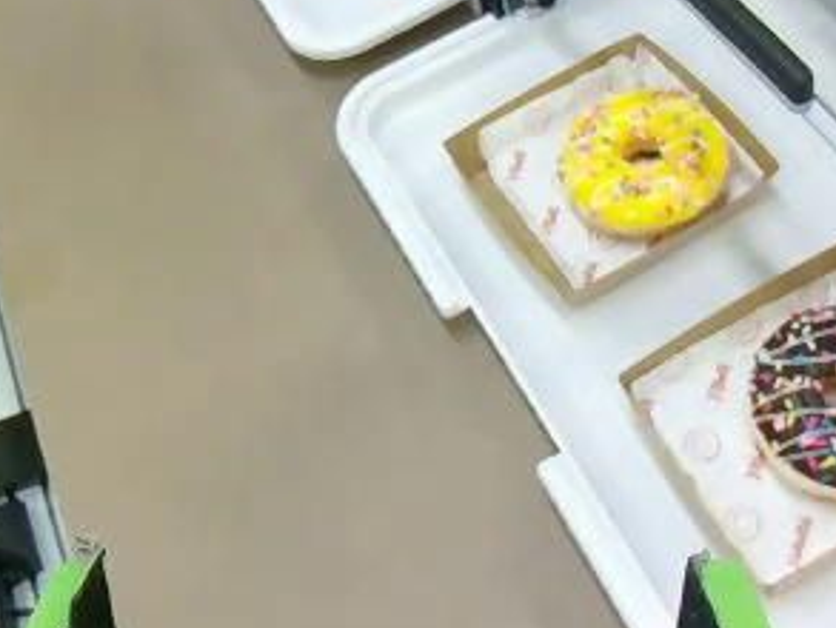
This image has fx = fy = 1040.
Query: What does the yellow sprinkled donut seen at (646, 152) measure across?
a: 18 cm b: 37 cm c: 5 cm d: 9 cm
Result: d
